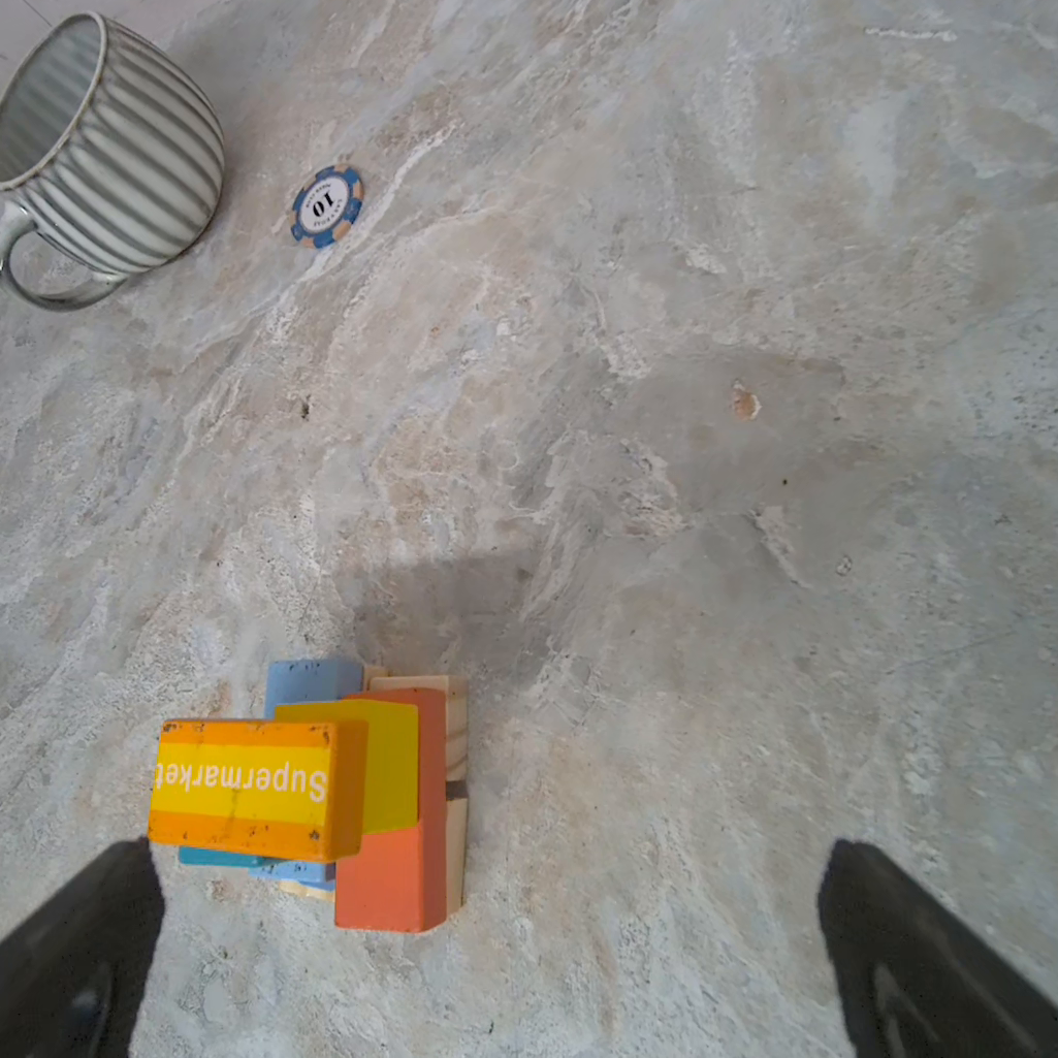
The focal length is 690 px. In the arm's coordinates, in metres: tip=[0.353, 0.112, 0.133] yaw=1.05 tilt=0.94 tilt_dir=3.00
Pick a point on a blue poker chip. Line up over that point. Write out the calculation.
Blue poker chip: pixel (326, 203)
Where the gripper would land: (668, 831)
Error right in the picture ≈ -0.130 m
Error up in the picture ≈ 0.246 m
Picture right, in the arm's axes = (cos(yaw), sin(yaw)) = (cos(1.05), sin(1.05)) = (0.498, 0.867)
Picture up, in the arm's axes = (-sin(yaw), cos(yaw)) = (-0.867, 0.498)
Move = error right × picture right + error up × picture up = -0.130 × (0.498, 0.867) + 0.246 × (-0.867, 0.498) = (-0.278, 0.010) m
New position = tip + move = (0.353, 0.112) + (-0.278, 0.010) = (0.075, 0.122) m
Distance to move = √((-0.278)² + 0.010²) = 0.278 m
Lined up before the move (within 0.02 m)? 0.278 ≥ 0.02, so no
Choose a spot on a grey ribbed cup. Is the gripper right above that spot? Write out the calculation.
Grey ribbed cup: pixel (109, 152)
Where the gripper would land: (668, 831)
Error right in the picture ≈ -0.199 m
Error up in the picture ≈ 0.250 m
Picture right, in the arm's axes = (cos(yaw), sin(yaw)) = (cos(1.05), sin(1.05)) = (0.498, 0.867)
Picture up, in the arm's axes = (-sin(yaw), cos(yaw)) = (-0.867, 0.498)
Move = error right × picture right + error up × picture up = -0.199 × (0.498, 0.867) + 0.250 × (-0.867, 0.498) = (-0.316, -0.048) m
New position = tip + move = (0.353, 0.112) + (-0.316, -0.048) = (0.037, 0.064) m
Distance to move = √((-0.316)² + (-0.048)²) = 0.320 m
Lined up (within 0.02 m)? 0.320 ≥ 0.02, so no
